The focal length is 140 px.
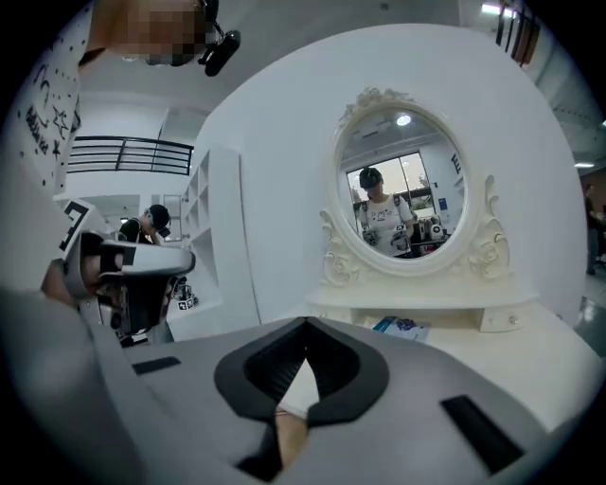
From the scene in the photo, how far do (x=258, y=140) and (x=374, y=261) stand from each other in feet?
3.46

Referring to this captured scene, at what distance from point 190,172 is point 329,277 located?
3437mm

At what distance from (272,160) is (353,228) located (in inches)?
25.15

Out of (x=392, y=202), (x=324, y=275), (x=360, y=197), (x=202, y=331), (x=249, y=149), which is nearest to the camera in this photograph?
(x=392, y=202)

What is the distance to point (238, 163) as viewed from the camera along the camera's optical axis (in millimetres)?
999

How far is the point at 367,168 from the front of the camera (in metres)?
0.47

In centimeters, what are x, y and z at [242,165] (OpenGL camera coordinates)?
(-48.8, 63.4, -98.9)

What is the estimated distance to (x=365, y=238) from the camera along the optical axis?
1.634 feet

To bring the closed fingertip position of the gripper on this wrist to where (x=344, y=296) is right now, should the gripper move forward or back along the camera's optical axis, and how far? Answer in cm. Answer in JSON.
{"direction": "forward", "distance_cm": 37.7}

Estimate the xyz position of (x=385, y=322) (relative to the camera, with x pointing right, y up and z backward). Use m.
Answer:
(0.255, -0.242, -0.384)

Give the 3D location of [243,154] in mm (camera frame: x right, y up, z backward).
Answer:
(-485, 723, -976)

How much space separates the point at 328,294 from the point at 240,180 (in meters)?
1.04

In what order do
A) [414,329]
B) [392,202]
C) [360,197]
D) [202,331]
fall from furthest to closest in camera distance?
[202,331], [360,197], [392,202], [414,329]

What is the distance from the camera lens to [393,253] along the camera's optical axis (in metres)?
0.44

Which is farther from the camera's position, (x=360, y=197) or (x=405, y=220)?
(x=360, y=197)

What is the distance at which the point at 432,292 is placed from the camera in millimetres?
337

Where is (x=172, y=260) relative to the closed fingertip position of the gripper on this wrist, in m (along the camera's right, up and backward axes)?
(-0.137, 0.037, -0.017)

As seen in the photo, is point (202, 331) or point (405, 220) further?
point (202, 331)

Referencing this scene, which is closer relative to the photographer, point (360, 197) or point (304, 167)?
point (360, 197)

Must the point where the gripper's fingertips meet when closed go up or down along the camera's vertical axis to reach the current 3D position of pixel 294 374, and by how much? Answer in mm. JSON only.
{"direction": "down", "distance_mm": 40}

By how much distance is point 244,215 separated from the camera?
1.01 metres

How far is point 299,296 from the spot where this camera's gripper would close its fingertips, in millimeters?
668

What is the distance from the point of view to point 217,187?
87.1cm

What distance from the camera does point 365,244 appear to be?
1.583 ft

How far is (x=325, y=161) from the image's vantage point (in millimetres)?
542

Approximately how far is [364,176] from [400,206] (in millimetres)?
171

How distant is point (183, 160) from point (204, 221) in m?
2.74
